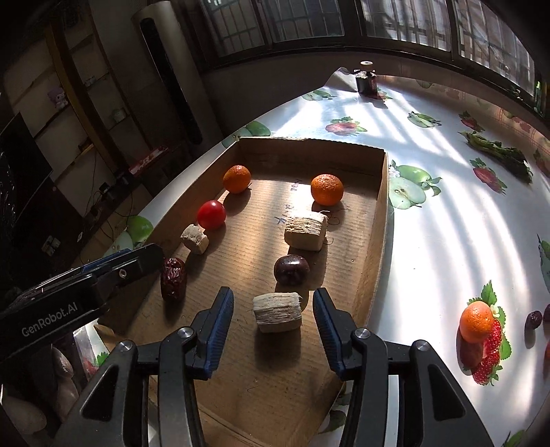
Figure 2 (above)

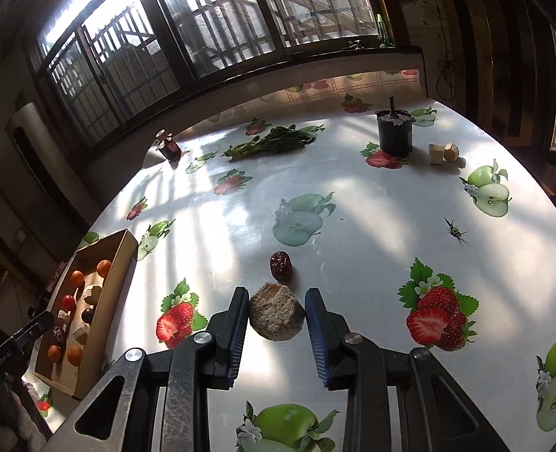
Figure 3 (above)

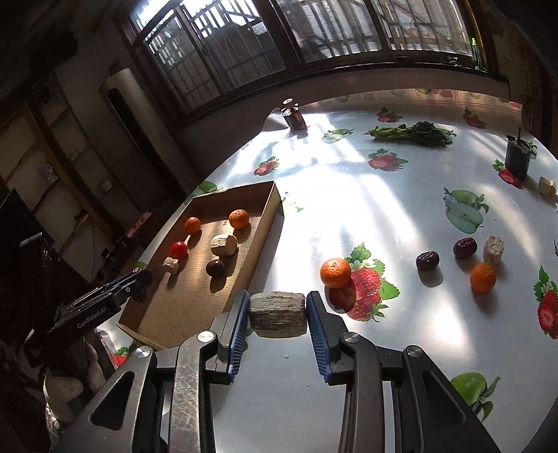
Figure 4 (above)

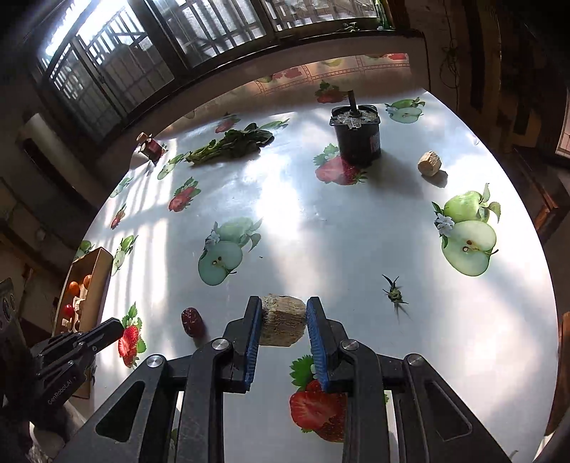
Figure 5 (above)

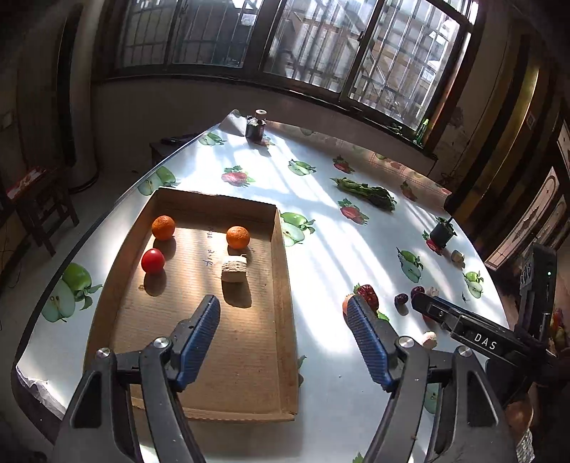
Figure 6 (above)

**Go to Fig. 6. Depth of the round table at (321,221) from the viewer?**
41.6cm

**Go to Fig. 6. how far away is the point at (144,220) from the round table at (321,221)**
31.0cm

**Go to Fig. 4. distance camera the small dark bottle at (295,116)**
58.6cm

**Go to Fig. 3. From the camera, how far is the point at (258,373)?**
16.6cm

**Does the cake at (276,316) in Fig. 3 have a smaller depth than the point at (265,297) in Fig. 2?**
Yes

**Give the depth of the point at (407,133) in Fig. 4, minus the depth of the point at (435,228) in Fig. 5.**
16.7cm

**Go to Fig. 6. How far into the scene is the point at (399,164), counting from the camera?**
66.2cm

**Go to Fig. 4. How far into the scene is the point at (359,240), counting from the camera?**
24.7cm

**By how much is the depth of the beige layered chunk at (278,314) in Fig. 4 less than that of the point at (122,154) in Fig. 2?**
127.8cm

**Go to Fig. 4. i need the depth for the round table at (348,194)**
30.9cm

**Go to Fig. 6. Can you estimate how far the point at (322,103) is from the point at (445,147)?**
91.8cm

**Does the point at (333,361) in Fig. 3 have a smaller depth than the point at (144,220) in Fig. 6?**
Yes

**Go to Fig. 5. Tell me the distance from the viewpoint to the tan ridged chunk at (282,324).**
11.2cm

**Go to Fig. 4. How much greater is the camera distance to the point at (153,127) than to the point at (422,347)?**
135.0cm

